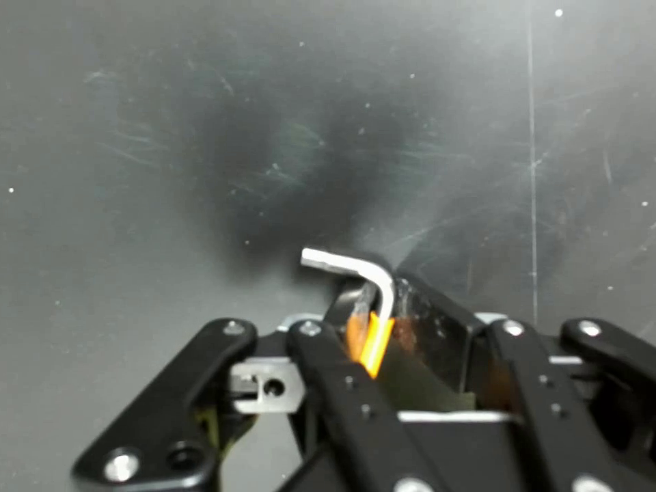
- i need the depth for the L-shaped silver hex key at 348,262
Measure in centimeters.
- 16.6 centimeters
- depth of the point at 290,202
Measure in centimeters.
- 15.9 centimeters
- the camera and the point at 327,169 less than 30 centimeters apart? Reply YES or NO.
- YES
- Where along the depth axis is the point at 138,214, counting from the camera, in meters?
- 0.158 meters
